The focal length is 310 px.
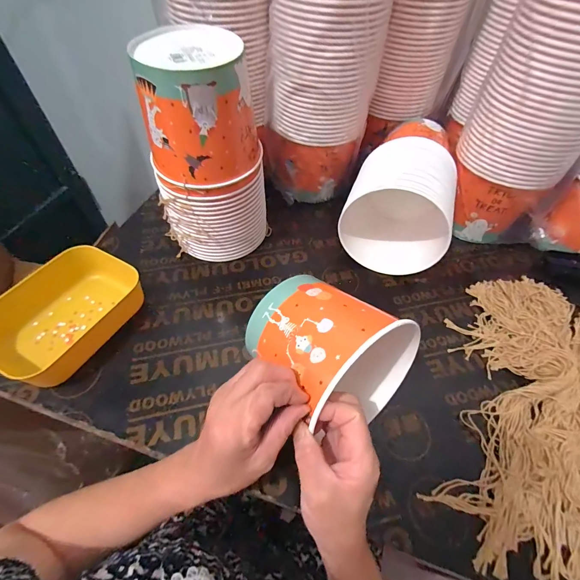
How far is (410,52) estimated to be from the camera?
518mm

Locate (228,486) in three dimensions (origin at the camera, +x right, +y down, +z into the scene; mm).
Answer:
(-49, 157, 247)

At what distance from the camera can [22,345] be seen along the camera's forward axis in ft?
1.422

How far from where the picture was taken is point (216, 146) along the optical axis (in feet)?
1.272

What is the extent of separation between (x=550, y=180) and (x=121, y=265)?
68.0 centimetres

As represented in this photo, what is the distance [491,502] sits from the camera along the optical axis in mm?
336

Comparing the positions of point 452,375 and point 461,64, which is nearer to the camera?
point 452,375

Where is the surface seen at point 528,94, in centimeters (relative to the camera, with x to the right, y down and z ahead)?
(30.4, -25.0, 39.5)

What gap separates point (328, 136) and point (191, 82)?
0.264 metres

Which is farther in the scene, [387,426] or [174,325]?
[174,325]

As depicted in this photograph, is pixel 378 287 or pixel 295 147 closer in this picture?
pixel 378 287

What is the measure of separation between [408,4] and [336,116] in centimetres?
18.6

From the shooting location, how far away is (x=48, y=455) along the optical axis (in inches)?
22.63

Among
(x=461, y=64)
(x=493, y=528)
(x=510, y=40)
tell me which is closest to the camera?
(x=493, y=528)

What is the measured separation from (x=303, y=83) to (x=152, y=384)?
486 millimetres

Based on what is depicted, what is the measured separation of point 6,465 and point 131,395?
343mm

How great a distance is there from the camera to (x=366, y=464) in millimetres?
249

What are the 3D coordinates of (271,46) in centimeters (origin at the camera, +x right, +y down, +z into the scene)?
(-2.8, -36.2, 46.1)

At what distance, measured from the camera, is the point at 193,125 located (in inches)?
14.32

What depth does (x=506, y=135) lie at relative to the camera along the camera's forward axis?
1.427ft

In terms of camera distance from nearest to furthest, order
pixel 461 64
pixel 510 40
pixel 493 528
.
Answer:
pixel 493 528 → pixel 510 40 → pixel 461 64

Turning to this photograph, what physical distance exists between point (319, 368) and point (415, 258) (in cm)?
30.6

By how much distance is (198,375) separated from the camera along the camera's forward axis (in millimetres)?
421
